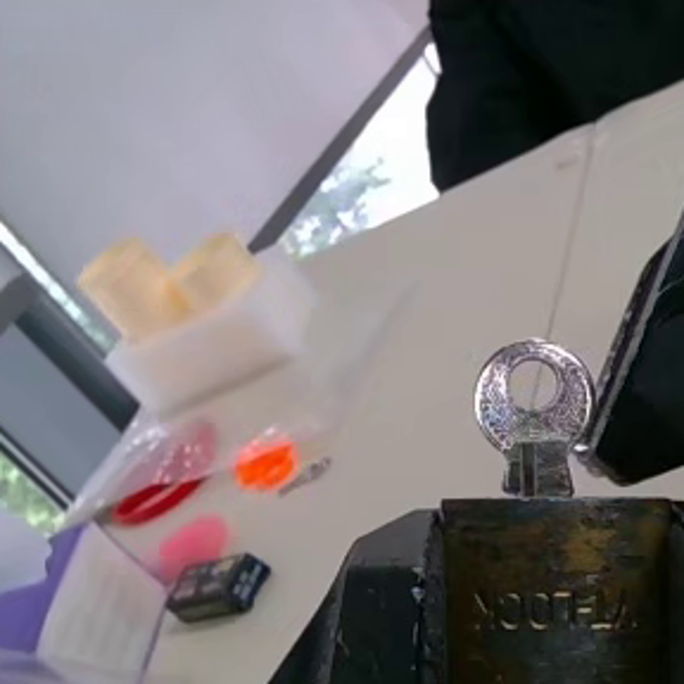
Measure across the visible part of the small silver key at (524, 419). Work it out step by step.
True size: about 1.4 cm
Opposite edges: (478, 419), (590, 419)
Size in pixels = 590 - 478 = 112 px
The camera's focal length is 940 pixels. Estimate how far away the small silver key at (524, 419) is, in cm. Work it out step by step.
Distance from the camera = focal length * true size / size in pixels = 940 * 1.4 / 112 = 11.8 cm
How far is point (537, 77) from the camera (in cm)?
89.0
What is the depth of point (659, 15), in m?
0.835
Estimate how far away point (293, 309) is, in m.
0.609
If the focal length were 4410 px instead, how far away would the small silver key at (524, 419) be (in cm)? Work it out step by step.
Distance from the camera = focal length * true size / size in pixels = 4410 * 1.4 / 112 = 55.1 cm
